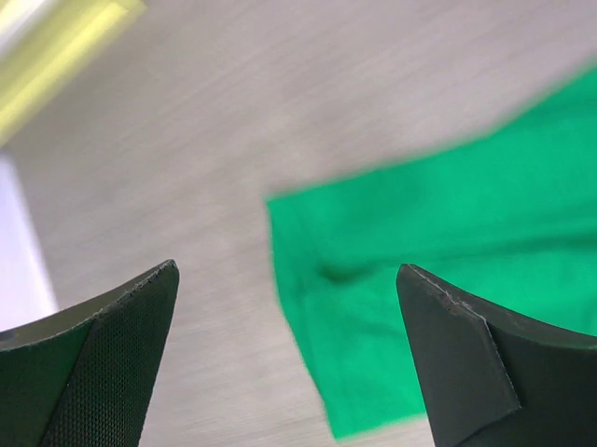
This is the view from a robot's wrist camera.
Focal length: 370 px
[request] Is the spot at pixel [271, 327] nearer to the camera than the spot at pixel [571, 167], or the other way round?
[reply] spot at pixel [571, 167]
[request] Is the spot at pixel [512, 151] nearer to the camera than the spot at pixel [204, 84], or the other way round?
[reply] spot at pixel [512, 151]
[request] I'm wondering how far the spot at pixel [183, 192] is from the spot at pixel [512, 151]. Measure in centimetres.
[reply] 27
[request] camera to the spot at pixel [185, 385] distance pls
Measure in centimetres.
[reply] 35
[request] What is the depth value of the spot at pixel [213, 81] (centimetres)?
[reply] 33
[request] Quick one: depth of the spot at pixel [183, 192] (centimetres)?
[reply] 34
